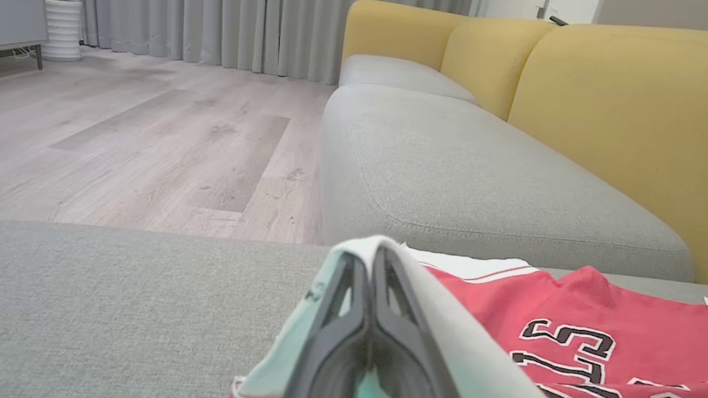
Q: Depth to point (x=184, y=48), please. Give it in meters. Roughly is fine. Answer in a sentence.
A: In this image, the depth of point (x=184, y=48) is roughly 3.43 m.
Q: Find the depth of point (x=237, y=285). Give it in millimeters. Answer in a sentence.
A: The range from the camera to point (x=237, y=285) is 318 mm.
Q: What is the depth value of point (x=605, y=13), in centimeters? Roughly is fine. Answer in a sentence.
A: Seen from the camera, point (x=605, y=13) lies at a depth of 162 cm.
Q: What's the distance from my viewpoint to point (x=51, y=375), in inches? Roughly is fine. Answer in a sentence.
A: The range from the camera to point (x=51, y=375) is 9 in.
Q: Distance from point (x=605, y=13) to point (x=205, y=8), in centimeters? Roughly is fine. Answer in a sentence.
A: In the real scene, point (x=205, y=8) and point (x=605, y=13) are separated by 279 cm, point to point.
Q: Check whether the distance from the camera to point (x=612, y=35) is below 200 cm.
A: Yep
